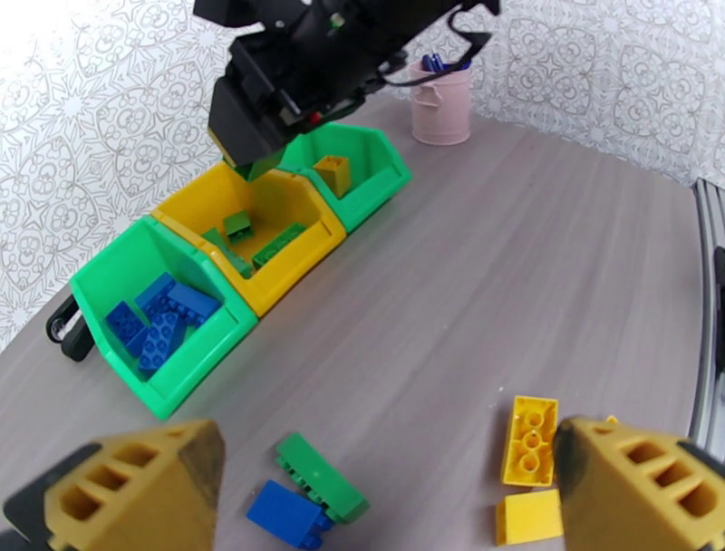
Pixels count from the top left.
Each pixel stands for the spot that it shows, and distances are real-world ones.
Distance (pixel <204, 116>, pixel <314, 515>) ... 58.5 cm
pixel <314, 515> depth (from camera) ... 18.0 cm
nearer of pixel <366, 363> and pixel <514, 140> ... pixel <366, 363>
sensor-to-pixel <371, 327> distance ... 31.8 cm
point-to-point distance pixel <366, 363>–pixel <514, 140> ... 43.6 cm
